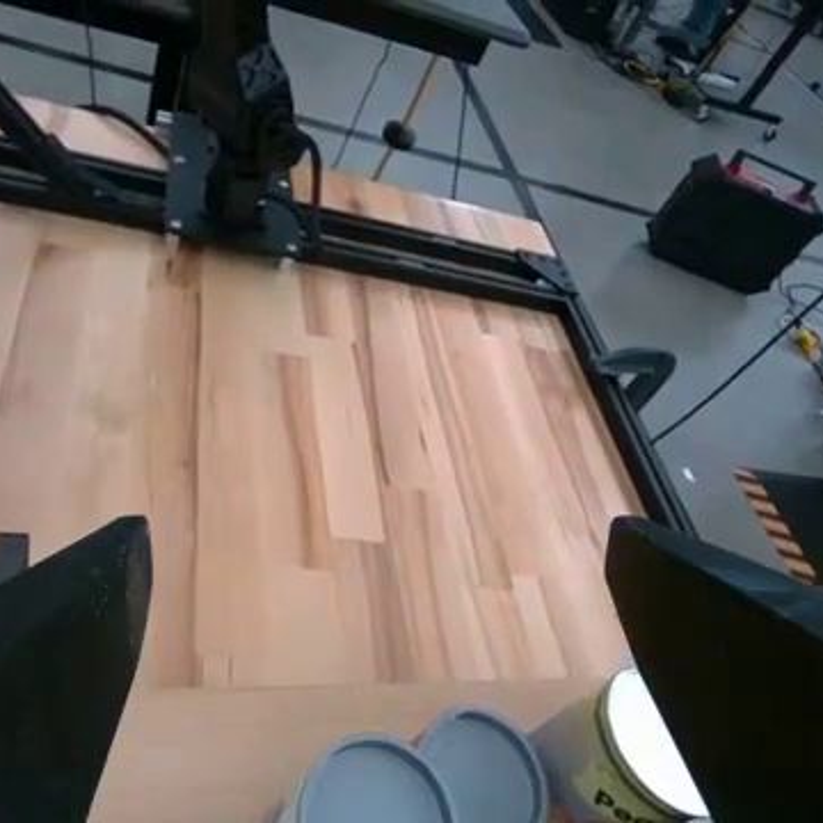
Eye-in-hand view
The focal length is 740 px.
Operator: Give the end-effector-frame move to the labelled can @ [618, 776], all three parts.
Robot: 11.8 cm right, then 20.1 cm down, then 14.7 cm forward.
